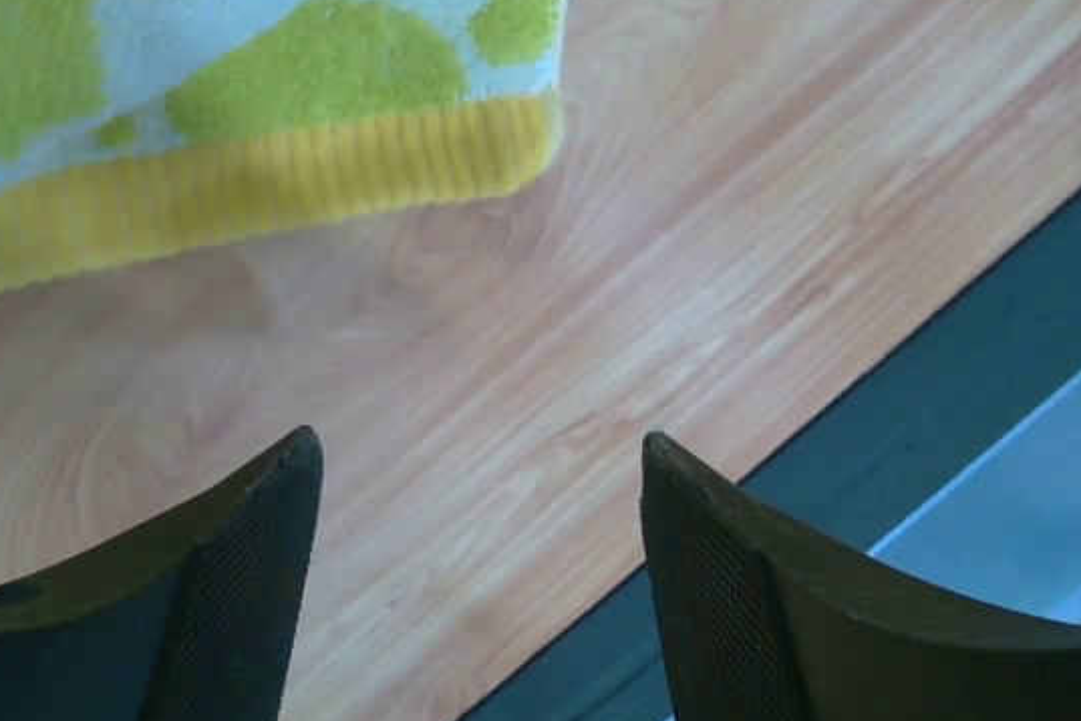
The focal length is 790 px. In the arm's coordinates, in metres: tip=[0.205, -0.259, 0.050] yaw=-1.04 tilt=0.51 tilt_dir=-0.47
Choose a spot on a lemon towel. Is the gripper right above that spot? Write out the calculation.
Lemon towel: at (178, 125)
Spot straight below the gripper: (399, 338)
Gap right in the image ≈ -0.039 m
Gap up in the image ≈ 0.056 m
Image right, in the arm's axes = (cos(yaw), sin(yaw)) = (cos(-1.04), sin(-1.04)) = (0.506, -0.862)
Image up, in the arm's axes = (-sin(yaw), cos(yaw)) = (0.862, 0.506)
Move = gap right × image right + gap up × image up = -0.039 × (0.506, -0.862) + 0.056 × (0.862, 0.506) = (0.029, 0.062) m
Target = tip + move = (0.205, -0.259) + (0.029, 0.062) = (0.234, -0.197) m
Distance to move = √(0.029² + 0.062²) = 0.068 m
Lined up (within 0.02 m)? 0.068 ≥ 0.02, so no
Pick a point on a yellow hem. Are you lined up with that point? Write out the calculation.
Yellow hem: at (129, 210)
Spot straight below the gripper: (399, 338)
Gap right in the image ≈ -0.049 m
Gap up in the image ≈ 0.044 m
Image right, in the arm's axes = (cos(yaw), sin(yaw)) = (cos(-1.04), sin(-1.04)) = (0.506, -0.862)
Image up, in the arm's axes = (-sin(yaw), cos(yaw)) = (0.862, 0.506)
Move = gap right × image right + gap up × image up = -0.049 × (0.506, -0.862) + 0.044 × (0.862, 0.506) = (0.013, 0.065) m
Target = tip + move = (0.205, -0.259) + (0.013, 0.065) = (0.218, -0.194) m
Distance to move = √(0.013² + 0.065²) = 0.066 m
Lined up (within 0.02 m)? 0.066 ≥ 0.02, so no
